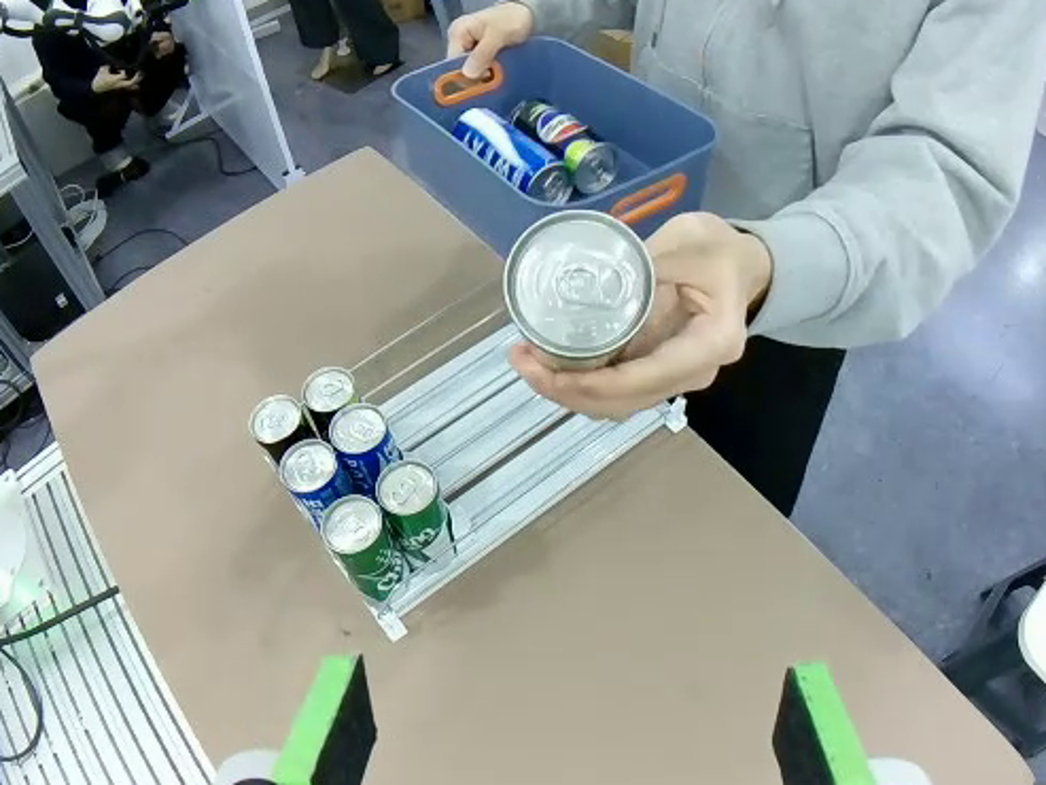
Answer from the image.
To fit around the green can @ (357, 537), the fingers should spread 4.8 centimetres.
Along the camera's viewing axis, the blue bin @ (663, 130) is 66.7 centimetres out.
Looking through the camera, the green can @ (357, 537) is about 59.8 centimetres away.
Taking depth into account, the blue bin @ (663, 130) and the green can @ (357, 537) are 46.0 centimetres apart.
